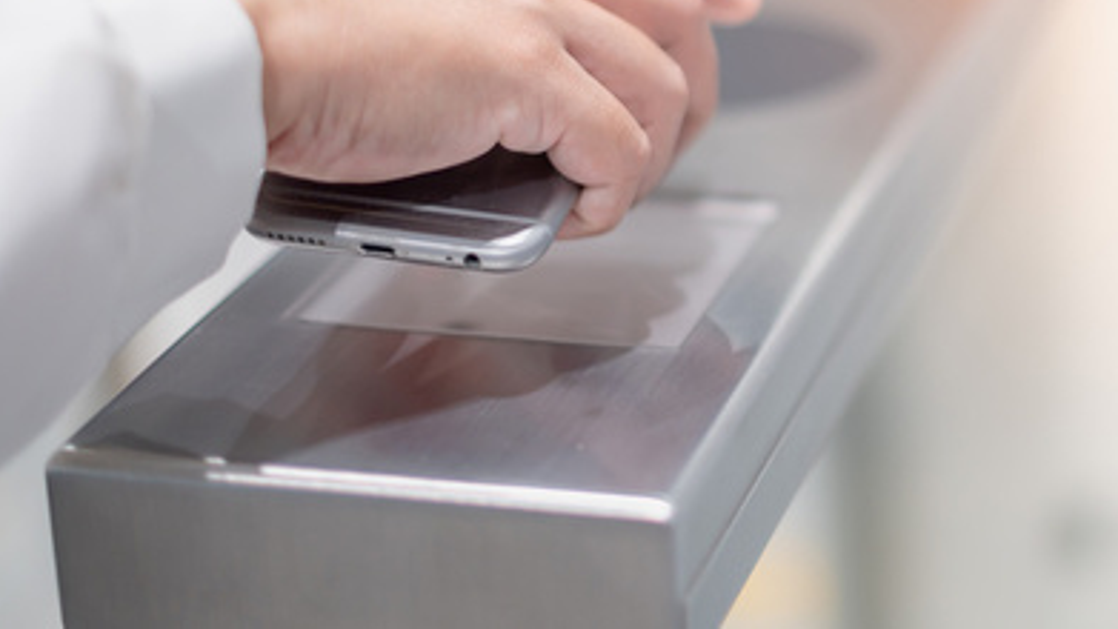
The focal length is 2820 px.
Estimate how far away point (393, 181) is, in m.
0.637
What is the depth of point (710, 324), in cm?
64.3
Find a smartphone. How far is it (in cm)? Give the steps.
Position in the image: (427, 213)
Edge pixels: (250, 221), (576, 204)
Span in pixels = sqrt((576 - 250)**2 + (221 - 204)**2) = 326 px
Actual span ~ 7.3 cm
Distance = focal length * actual span / span in pixels = 2820 * 7.3 / 326 = 63.1 cm
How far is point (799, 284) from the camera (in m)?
0.667
